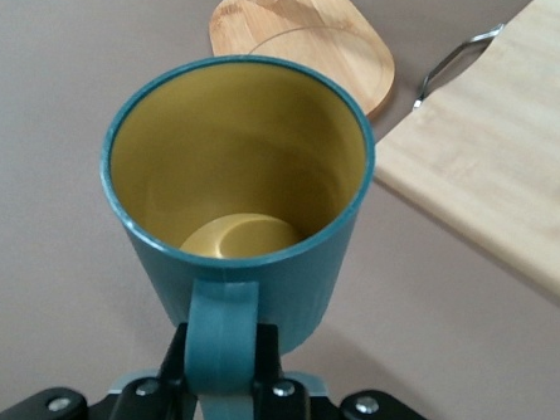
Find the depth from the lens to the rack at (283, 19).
About 0.437 m.

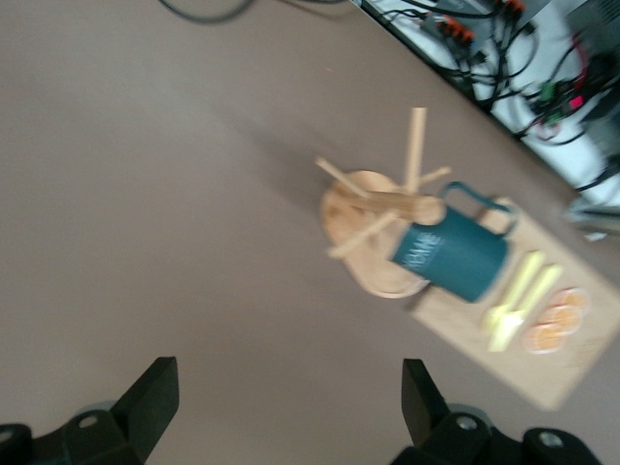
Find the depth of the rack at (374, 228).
About 0.395 m.

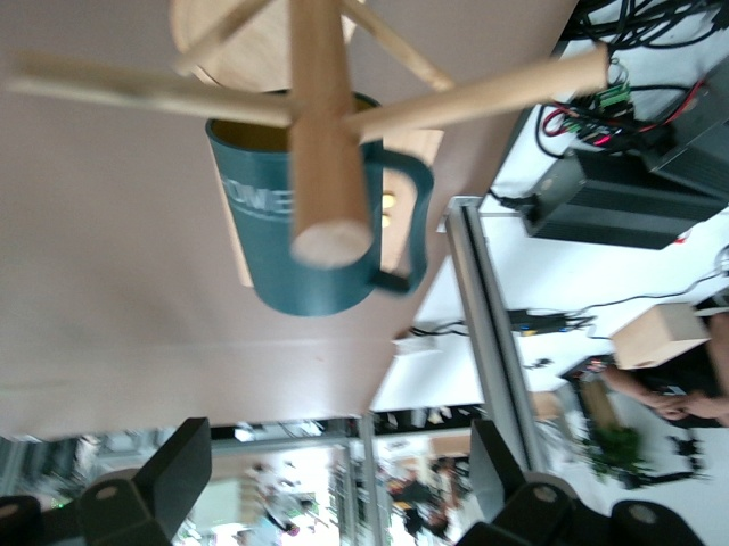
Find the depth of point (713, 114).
About 0.454 m.

